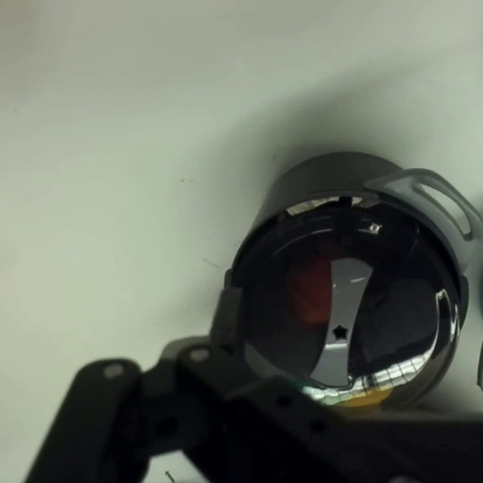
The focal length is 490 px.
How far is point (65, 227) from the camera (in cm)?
33.1
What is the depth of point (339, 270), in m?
0.223
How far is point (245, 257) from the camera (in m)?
0.227
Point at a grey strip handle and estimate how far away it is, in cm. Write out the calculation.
Position in the image: (403, 185)
Opposite edges: (394, 173), (477, 246)
Size in the image = √((477 − 394)² + (246 − 173)²) = 111 px
Real size ≈ 5.1 cm
Distance = focal length × real size / size in the image = 490 × 5.1 / 111 = 22.5 cm
